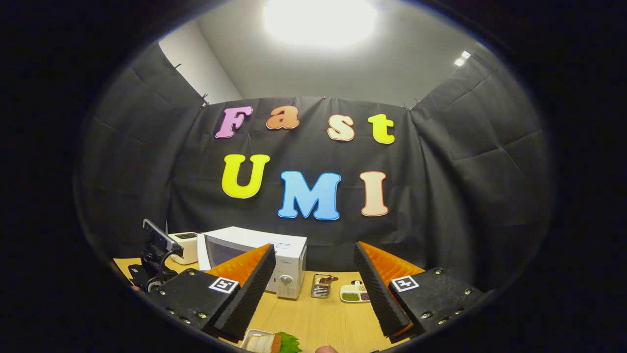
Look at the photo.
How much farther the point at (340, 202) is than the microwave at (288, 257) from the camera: 42.8 cm.
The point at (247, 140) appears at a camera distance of 96.8 cm.
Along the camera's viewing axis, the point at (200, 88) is 125.2 cm out.
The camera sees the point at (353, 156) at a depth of 93.8 cm.
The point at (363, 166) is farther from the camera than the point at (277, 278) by 49.6 cm.
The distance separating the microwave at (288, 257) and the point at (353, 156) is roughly 74.0 cm.
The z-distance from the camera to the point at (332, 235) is 81.6 cm.
